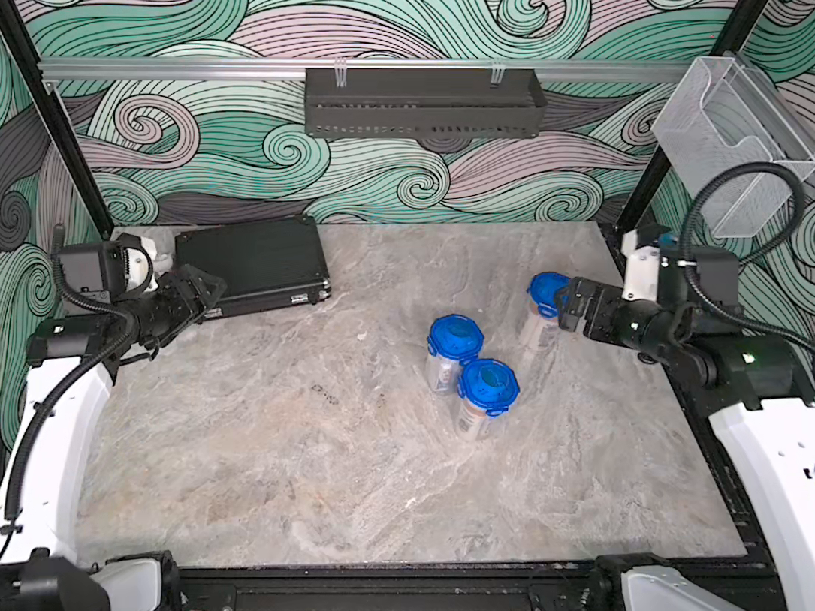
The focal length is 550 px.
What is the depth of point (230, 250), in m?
1.131
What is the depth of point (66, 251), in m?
0.575
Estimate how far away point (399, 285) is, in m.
1.140
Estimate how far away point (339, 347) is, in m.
1.036
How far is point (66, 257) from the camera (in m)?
0.575
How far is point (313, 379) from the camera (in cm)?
99.0
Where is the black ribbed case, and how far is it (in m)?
(272, 263), 1.134 m
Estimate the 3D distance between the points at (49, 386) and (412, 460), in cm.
59.1
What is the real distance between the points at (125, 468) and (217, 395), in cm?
18.5
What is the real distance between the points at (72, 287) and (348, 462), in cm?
52.6
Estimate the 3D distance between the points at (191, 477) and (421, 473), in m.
0.370
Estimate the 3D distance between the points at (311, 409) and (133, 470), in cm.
30.5
